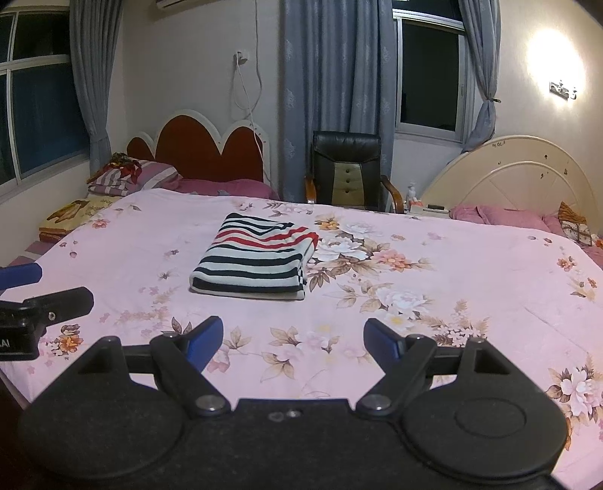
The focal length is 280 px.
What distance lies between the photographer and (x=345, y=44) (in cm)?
143.7

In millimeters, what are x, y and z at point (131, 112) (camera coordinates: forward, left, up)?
(1990, 1494, 1316)

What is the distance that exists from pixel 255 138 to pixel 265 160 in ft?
0.627

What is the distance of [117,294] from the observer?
49.9cm

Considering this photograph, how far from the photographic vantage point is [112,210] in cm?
80.0

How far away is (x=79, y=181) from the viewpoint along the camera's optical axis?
1718 millimetres

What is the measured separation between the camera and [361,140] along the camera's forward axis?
5.403ft

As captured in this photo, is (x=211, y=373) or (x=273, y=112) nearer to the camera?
(x=211, y=373)

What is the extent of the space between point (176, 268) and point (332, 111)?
157.6 cm

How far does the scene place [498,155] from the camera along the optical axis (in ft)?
5.116

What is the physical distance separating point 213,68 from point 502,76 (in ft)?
7.097

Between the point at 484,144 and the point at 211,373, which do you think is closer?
the point at 211,373

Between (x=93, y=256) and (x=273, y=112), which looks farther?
(x=273, y=112)

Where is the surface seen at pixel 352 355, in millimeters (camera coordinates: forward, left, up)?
(398, -85, -148)

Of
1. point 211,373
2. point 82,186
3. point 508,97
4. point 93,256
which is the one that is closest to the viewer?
point 211,373

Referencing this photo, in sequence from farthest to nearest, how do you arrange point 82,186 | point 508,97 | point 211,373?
point 82,186 → point 508,97 → point 211,373

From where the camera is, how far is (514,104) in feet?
4.420

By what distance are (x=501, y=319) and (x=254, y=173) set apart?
6.285 feet

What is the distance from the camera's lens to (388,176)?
1771 millimetres

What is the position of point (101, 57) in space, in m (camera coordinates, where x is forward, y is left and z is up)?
(1.447, 1.609, 1.650)

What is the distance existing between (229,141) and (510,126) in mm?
2134

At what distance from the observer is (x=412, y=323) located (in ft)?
1.487

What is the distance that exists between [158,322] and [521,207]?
2.420m
